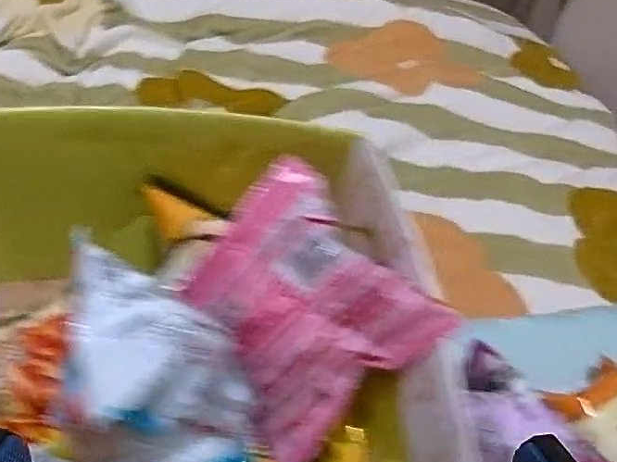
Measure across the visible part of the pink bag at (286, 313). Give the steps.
Real span ~ 9.8 cm
Edges: (217, 241), (358, 387)
Apparent span = sqrt((358 - 217)**2 + (387 - 241)**2) = 203 px
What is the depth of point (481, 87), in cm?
95.3
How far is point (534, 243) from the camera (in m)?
0.745
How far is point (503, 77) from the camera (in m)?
1.004
